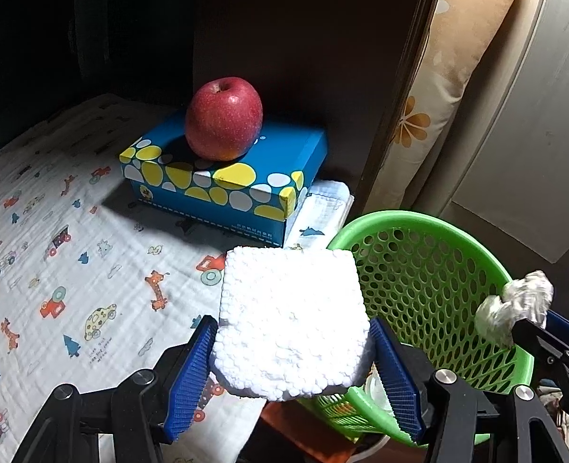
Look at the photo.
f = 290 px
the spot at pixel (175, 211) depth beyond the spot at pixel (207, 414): 5.9 in.
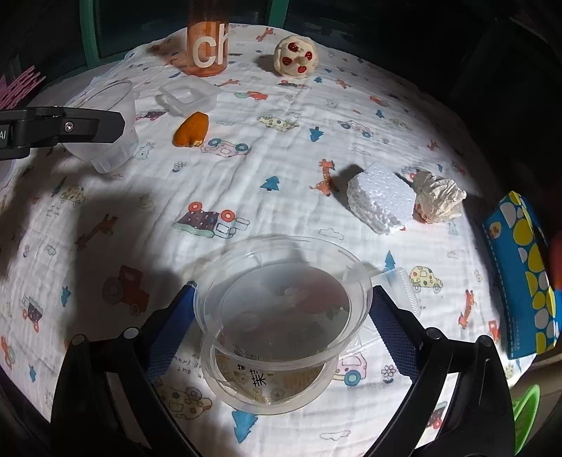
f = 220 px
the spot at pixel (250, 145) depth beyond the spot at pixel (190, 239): 2.4 in.
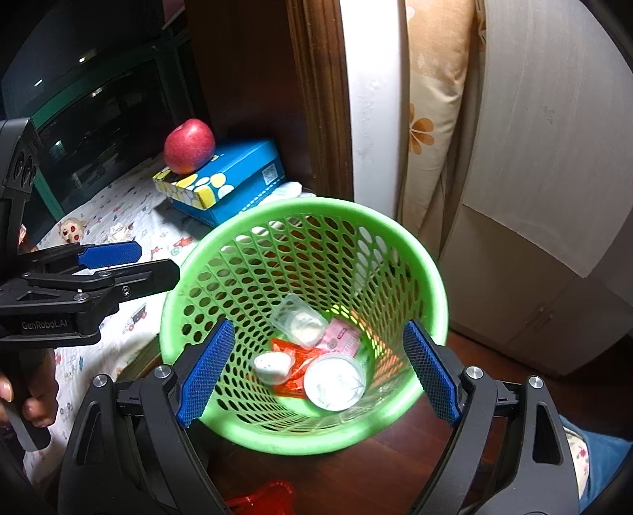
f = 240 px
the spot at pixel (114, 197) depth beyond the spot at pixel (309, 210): 11.8 in.
